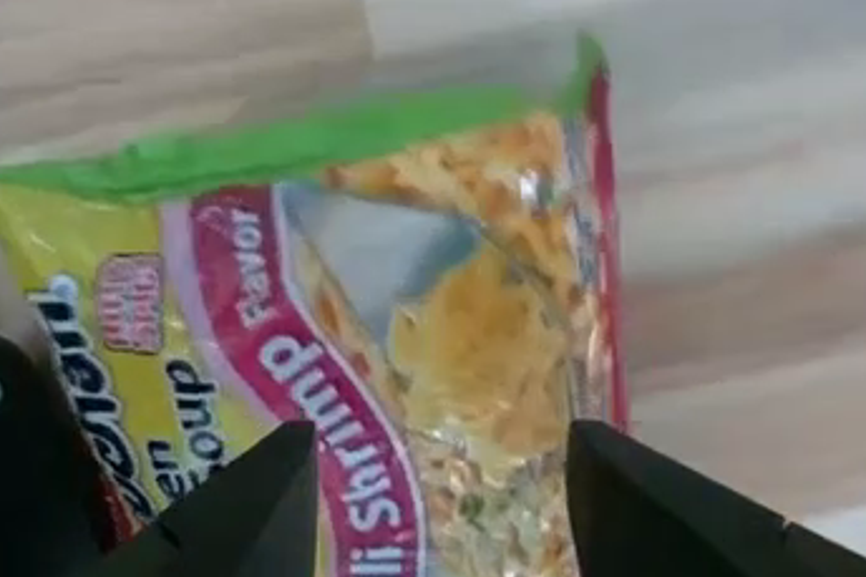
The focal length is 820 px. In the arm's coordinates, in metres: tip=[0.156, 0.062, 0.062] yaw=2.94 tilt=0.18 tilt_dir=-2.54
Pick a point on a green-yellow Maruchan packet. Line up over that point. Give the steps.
Green-yellow Maruchan packet: at (336, 268)
Going straight down, the gripper lands at: (401, 384)
Gap right in the picture: about -0.011 m
Gap up in the picture: about 0.020 m
Picture right, in the arm's axes = (cos(yaw), sin(yaw)) = (cos(2.94), sin(2.94)) = (-0.980, 0.200)
Picture up, in the arm's axes = (-sin(yaw), cos(yaw)) = (-0.200, -0.980)
Move = gap right * picture right + gap up * picture up = -0.011 * (-0.980, 0.200) + 0.020 * (-0.200, -0.980) = (0.007, -0.022) m
Target = tip + move = (0.156, 0.062) + (0.007, -0.022) = (0.163, 0.040) m
Distance to move = sqrt(0.007^2 + (-0.022)^2) = 0.023 m
Lined up before the move (within 0.02 m)? 0.023 >= 0.02, so no
